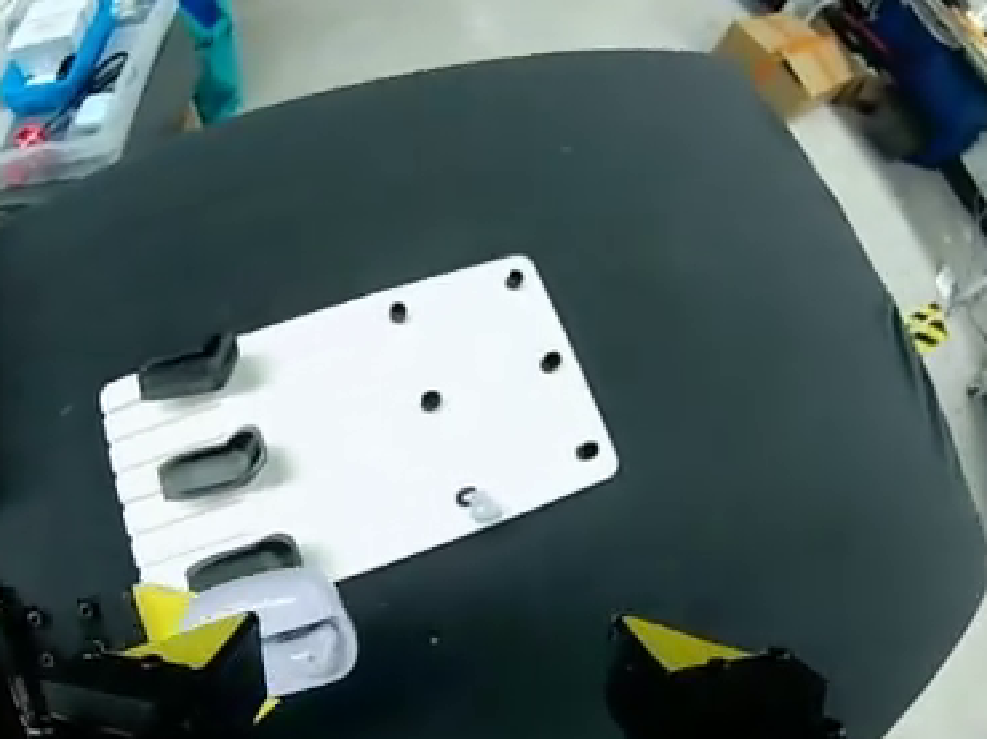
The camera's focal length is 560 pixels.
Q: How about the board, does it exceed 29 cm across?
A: no
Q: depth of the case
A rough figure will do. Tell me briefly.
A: Approximately 15 cm.
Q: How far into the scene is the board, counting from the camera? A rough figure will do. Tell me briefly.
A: 34 cm or so.
